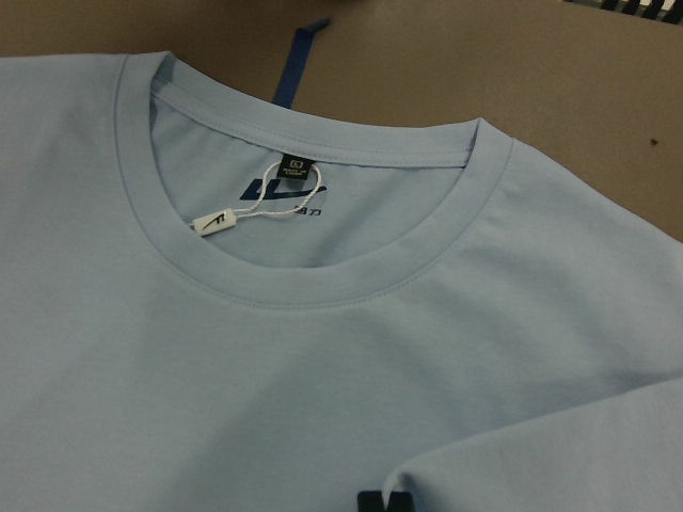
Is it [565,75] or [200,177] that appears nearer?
[200,177]

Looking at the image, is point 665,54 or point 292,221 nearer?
point 292,221

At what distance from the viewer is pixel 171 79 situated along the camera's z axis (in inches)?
9.86

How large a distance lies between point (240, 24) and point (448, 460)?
0.234m

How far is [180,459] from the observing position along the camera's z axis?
0.193 meters

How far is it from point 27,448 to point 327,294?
5.19 inches

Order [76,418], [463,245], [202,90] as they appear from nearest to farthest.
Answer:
[76,418] → [463,245] → [202,90]

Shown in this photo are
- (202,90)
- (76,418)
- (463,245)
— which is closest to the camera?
(76,418)

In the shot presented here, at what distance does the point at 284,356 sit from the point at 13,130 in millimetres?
172

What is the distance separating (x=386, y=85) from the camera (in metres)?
0.254

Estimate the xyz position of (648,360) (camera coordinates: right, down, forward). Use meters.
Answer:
(0.131, 0.045, 0.212)

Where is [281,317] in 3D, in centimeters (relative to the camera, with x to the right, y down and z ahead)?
(-2.7, 2.7, 21.3)

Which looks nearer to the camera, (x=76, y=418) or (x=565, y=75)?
(x=76, y=418)

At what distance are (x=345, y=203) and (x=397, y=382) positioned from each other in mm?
85

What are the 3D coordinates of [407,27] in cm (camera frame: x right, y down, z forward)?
(3.5, -12.3, 26.6)

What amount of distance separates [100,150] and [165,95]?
0.138 ft

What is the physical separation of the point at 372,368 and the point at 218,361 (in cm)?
6.5

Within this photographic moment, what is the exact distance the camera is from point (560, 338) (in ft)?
0.701

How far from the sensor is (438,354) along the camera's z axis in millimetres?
210

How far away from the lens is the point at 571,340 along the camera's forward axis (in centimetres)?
21.3

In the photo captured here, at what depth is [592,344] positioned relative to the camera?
213mm

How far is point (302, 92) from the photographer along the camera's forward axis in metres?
0.251

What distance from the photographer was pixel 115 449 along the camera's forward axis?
19.3 centimetres
